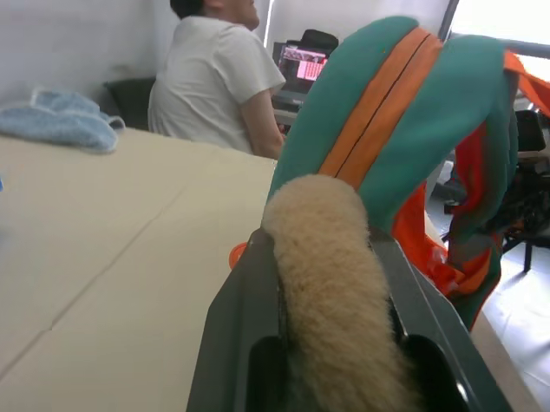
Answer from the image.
How far into the scene is the white shirt near (x=218, y=83), counting from the camera? (Unit: mm) Leave out the unit.
919
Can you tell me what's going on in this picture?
A dark gripper holds a fuzzy tan object over a pale table, near a green and orange fabric item that looks like a bag, while a person in a white shirt sits in the background.
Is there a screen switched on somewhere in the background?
Yes, a pinkish one.
